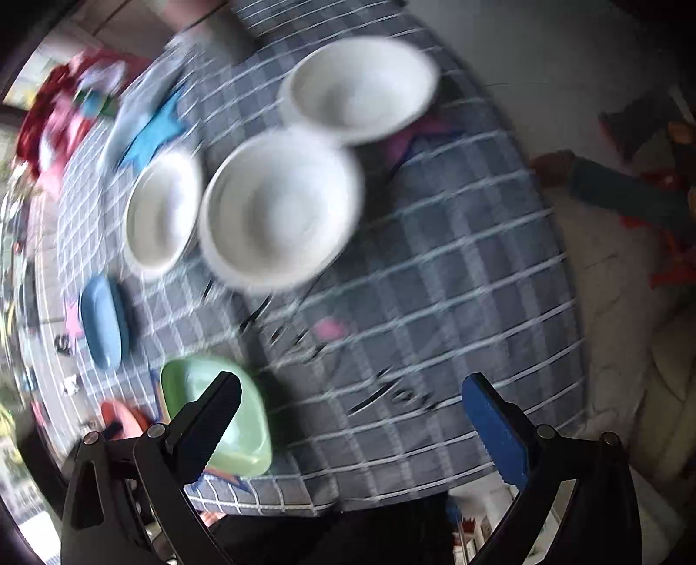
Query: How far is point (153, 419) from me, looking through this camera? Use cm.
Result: I'd estimate 27.9 cm.
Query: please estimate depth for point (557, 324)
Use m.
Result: Depth: 0.200 m.
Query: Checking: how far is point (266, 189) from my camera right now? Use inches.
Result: 8.0 in, roughly.
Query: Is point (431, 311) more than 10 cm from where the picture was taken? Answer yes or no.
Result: yes
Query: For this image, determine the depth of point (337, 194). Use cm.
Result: The depth is 20.3 cm.
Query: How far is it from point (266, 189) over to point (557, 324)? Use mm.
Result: My estimate is 291 mm.
